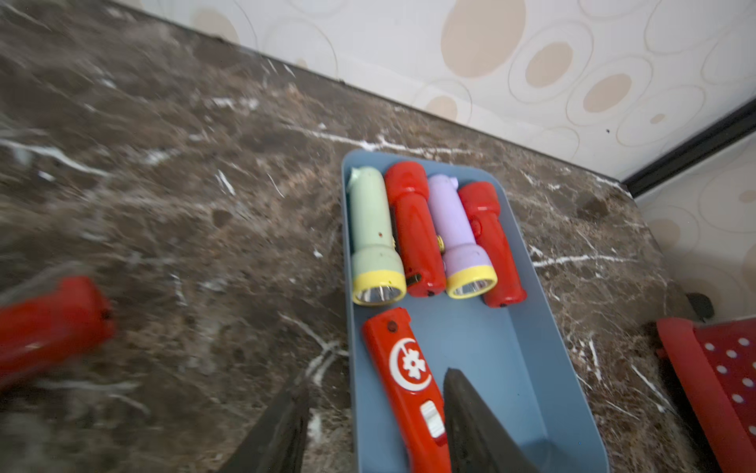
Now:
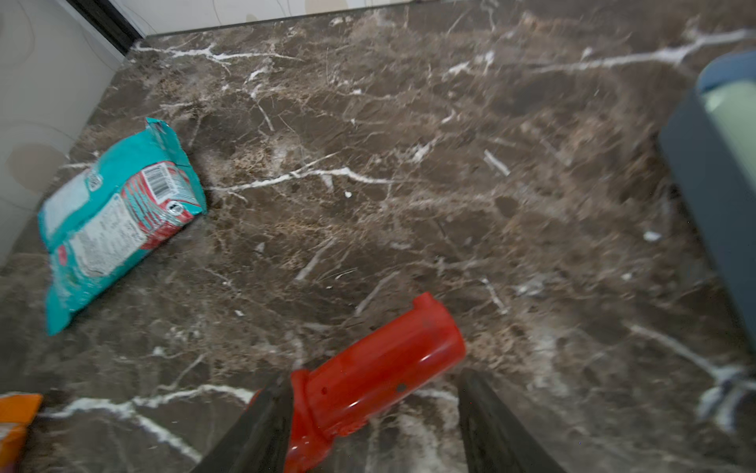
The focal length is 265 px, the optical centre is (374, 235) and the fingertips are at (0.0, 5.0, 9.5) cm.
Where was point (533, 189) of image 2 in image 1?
[247, 209]
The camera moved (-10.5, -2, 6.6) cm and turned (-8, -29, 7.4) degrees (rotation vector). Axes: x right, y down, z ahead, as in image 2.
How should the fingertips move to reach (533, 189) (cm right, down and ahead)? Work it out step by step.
In image 1: (247, 209)
Lens distortion: small
With the camera's turn undone = (247, 209) rotated by (8, 29, -7.4) degrees = (384, 182)
Parallax in x = 384 - 533 = -149 px
Pixels from centre = 384 - 374 = 10 px
Depth = (focal length * move right - pixels from centre * move ahead) / parallax = (265 * (-10.5) - 10 * 6.6) / (-149) = (-2782.5 - 66) / (-149) = -2848.5 / (-149) = 19.1 cm
Right of the camera ~ 11.4 cm
Down from the camera ~ -3.1 cm
Offset = (right, down, depth) - fingertips = (11.4, -3.1, 19.1) - (0.0, 5.0, 9.5) = (11.4, -8.1, 9.6) cm
Is that point where the fingertips would close? no
